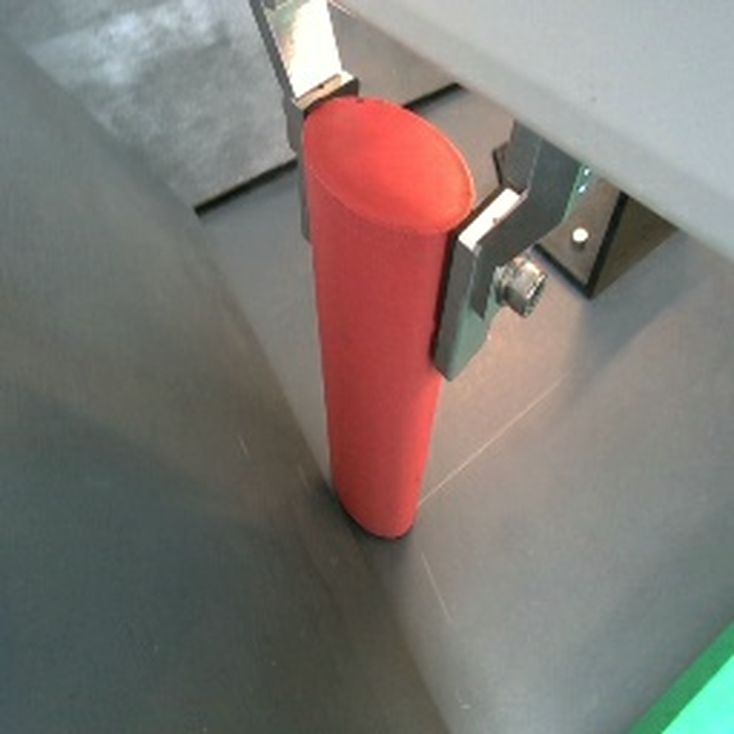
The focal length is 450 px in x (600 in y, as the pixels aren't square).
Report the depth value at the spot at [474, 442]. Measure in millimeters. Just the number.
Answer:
257
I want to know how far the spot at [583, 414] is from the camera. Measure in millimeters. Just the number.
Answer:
265
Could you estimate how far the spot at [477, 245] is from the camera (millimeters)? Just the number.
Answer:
105
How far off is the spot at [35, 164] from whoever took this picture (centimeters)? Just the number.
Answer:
23
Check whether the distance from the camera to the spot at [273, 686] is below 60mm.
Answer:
No.
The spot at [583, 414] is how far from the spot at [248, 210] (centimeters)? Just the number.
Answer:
27
